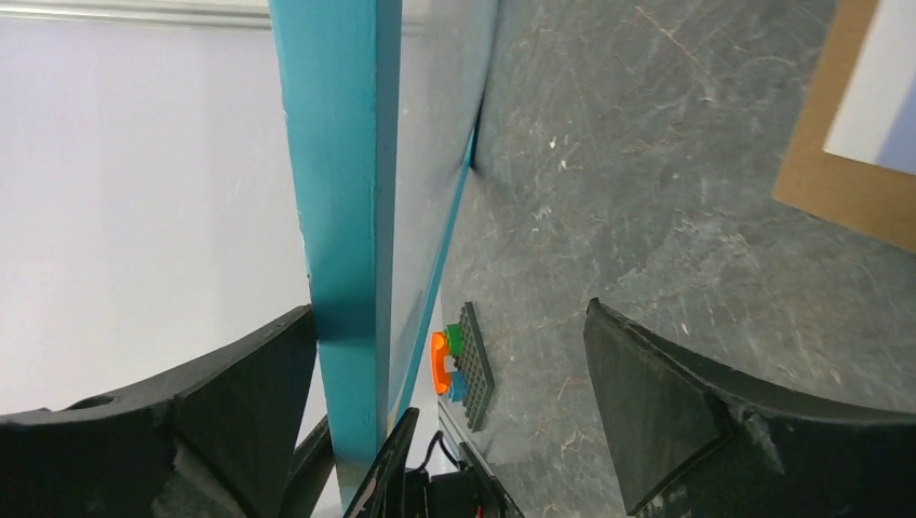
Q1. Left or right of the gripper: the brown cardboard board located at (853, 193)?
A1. That's right.

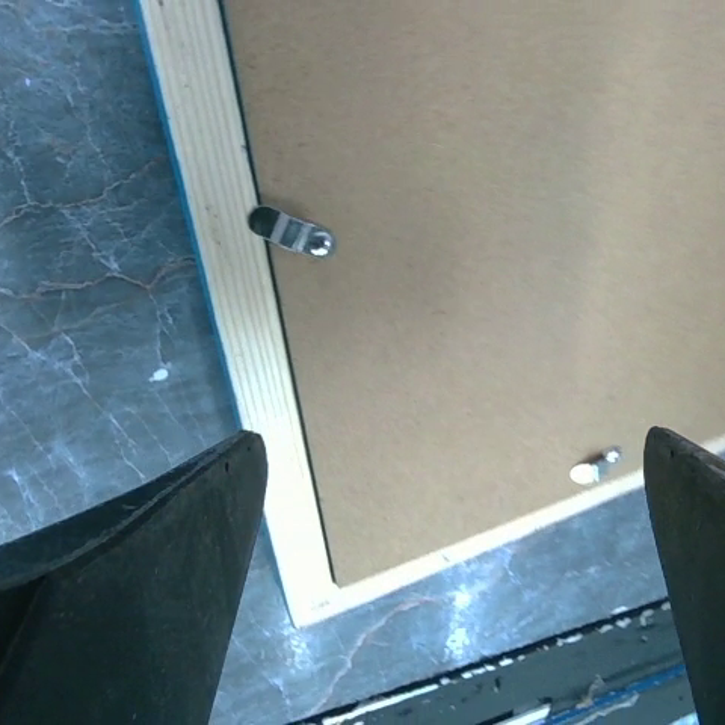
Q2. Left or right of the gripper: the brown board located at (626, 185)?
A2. That's right.

